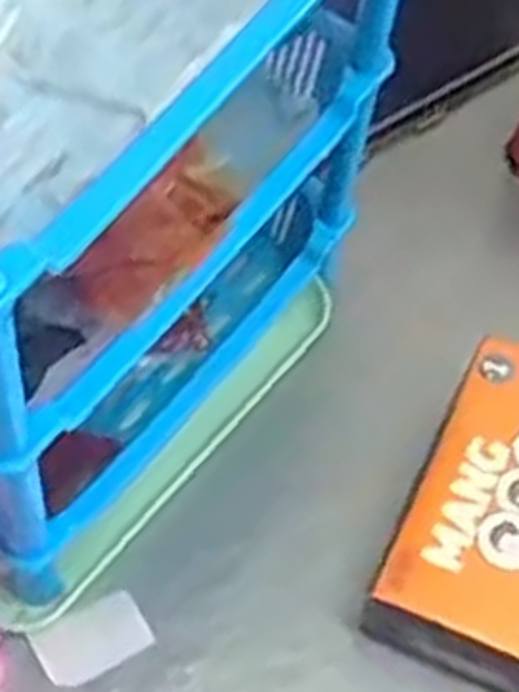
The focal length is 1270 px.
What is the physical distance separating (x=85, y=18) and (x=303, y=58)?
0.164 m

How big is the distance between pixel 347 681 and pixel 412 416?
16.6 cm

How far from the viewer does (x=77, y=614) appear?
0.716 metres

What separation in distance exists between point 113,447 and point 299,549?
0.413ft

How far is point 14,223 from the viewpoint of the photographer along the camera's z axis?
1.657ft

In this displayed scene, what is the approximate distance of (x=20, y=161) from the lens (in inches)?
20.56

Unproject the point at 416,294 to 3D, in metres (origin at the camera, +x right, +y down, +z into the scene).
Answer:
(0.098, -0.032, 0.817)

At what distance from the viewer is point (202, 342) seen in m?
0.797

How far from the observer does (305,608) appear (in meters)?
0.737

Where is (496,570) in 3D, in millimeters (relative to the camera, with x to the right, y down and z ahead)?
(124, 118, 680)

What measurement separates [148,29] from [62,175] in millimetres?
86

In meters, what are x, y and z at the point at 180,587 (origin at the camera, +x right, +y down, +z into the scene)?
(-0.046, 0.141, 0.734)

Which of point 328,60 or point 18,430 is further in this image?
point 328,60

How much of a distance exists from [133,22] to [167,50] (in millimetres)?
22

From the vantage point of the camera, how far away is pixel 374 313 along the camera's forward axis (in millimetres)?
801

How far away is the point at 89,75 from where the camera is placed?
54.8 centimetres

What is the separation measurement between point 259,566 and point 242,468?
0.061 meters

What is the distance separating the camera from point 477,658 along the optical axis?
70.5cm

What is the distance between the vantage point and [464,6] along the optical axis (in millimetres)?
948
